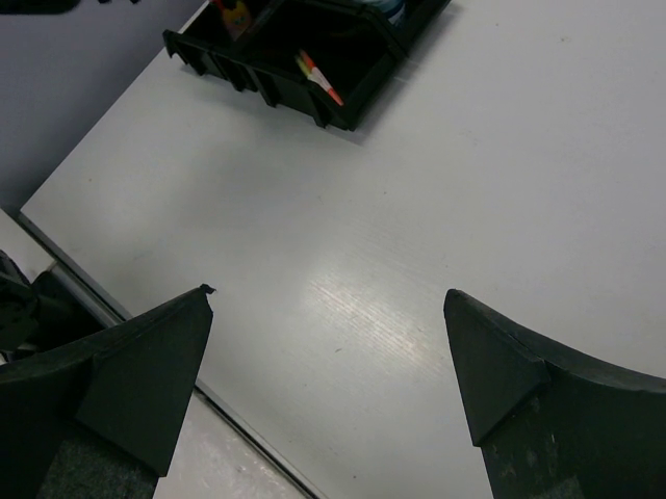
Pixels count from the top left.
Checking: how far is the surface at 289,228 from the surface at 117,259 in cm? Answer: roughly 24.3 centimetres
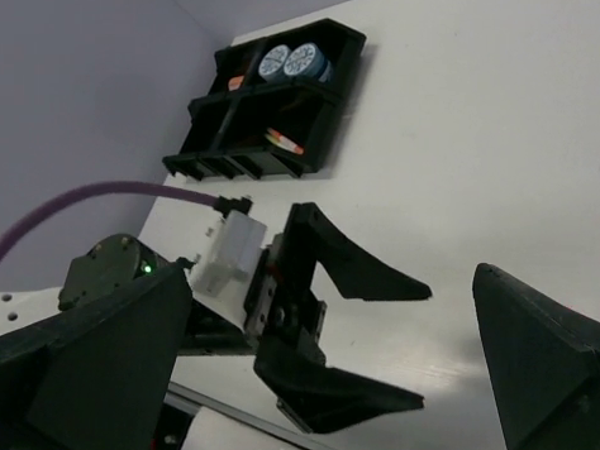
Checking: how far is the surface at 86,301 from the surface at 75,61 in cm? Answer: roughly 74.4 centimetres
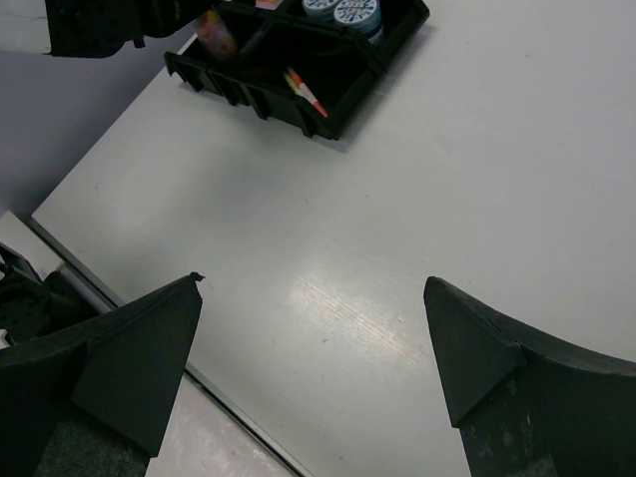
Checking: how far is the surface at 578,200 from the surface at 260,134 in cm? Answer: roughly 41.4 centimetres
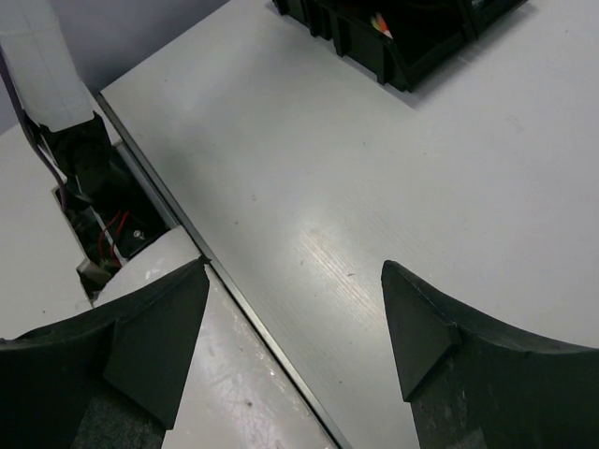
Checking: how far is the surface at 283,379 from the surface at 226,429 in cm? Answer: roughly 7.4 centimetres
